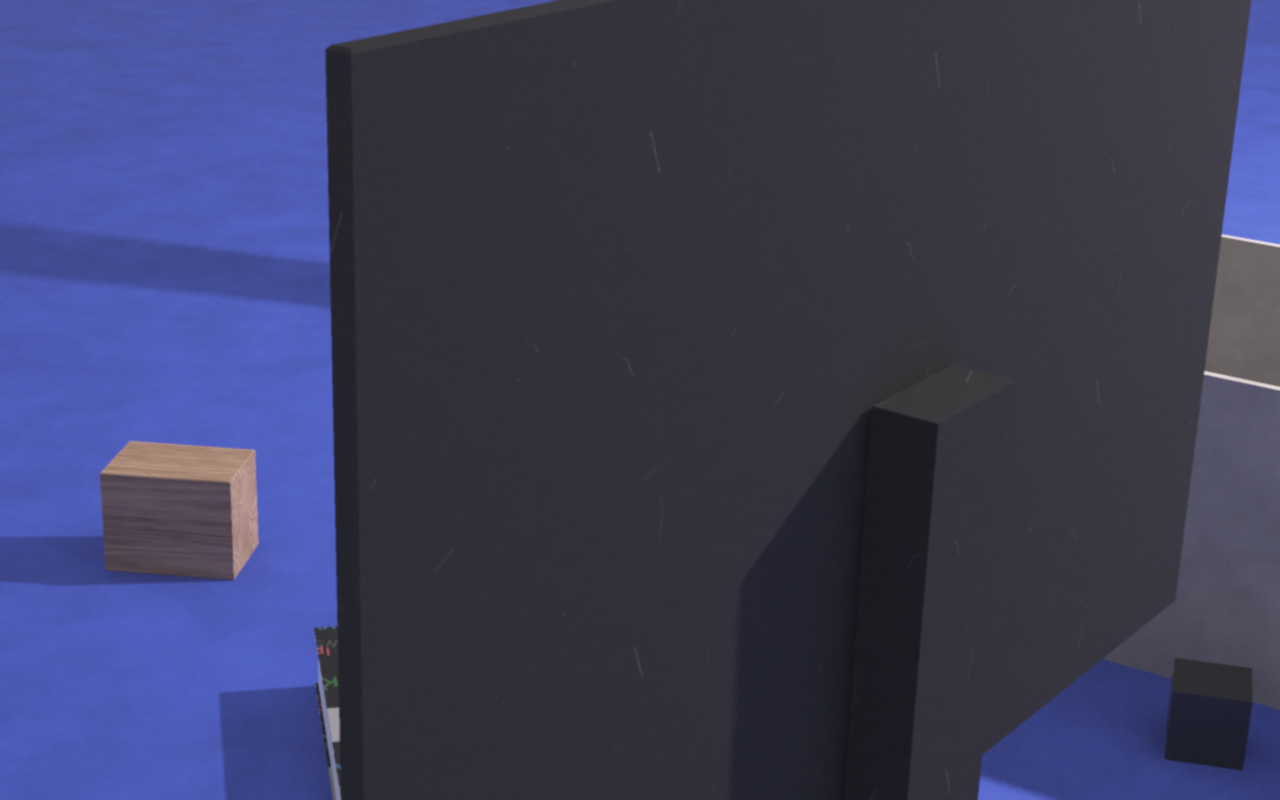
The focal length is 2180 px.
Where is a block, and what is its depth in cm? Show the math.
Position in the image: (1208, 714)
Edges: (1202, 764), (1215, 663)
Size in pixels = sqrt((1215 - 1202)^2 + (764 - 663)^2) = 102 px
Real size: about 5.1 cm
Distance from the camera = focal length * real size / size in pixels = 2180 * 5.1 / 102 = 109.0 cm
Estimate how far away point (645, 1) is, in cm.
57.0
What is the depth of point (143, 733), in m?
1.066
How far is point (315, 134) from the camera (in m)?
2.230
